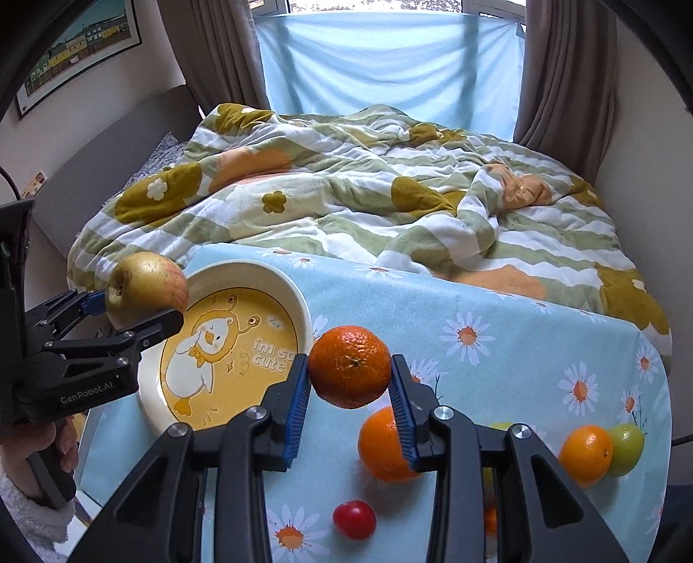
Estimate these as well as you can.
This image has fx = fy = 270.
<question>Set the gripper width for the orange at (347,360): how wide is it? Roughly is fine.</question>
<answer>About 0.03 m, judging by the image.</answer>
